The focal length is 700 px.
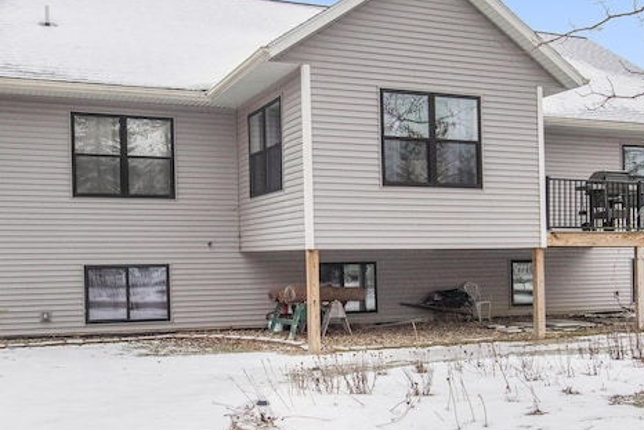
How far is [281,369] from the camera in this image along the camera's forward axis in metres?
8.70

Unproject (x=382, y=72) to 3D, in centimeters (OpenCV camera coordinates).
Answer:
(95, -226, 1116)

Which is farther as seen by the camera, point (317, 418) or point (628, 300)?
point (628, 300)

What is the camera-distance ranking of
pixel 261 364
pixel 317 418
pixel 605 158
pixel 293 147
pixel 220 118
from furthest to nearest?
pixel 605 158 > pixel 220 118 > pixel 293 147 > pixel 261 364 > pixel 317 418

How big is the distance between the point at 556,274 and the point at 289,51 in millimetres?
8625

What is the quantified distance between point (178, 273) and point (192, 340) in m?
1.55

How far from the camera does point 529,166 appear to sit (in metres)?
12.1

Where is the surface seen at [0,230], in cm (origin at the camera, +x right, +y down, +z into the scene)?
(-546, 26, 1196)

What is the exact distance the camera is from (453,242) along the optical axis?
37.8ft

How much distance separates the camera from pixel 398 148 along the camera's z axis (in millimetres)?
11286

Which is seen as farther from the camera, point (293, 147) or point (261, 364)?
point (293, 147)

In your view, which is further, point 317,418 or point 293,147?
point 293,147

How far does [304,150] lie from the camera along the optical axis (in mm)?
10546

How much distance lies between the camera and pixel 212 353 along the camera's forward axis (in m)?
10.4

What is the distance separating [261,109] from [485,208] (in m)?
4.21

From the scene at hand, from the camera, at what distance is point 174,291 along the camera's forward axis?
1296 cm

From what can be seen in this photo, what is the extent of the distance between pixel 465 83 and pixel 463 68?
0.26m

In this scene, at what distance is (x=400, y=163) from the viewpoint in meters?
11.3

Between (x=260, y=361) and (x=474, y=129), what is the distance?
534 cm

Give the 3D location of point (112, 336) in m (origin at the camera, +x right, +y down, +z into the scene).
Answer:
(-3.72, 2.16, 12.42)

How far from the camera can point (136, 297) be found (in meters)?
12.8

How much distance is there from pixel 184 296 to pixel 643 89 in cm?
1225

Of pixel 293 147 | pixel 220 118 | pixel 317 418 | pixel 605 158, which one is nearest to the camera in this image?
pixel 317 418
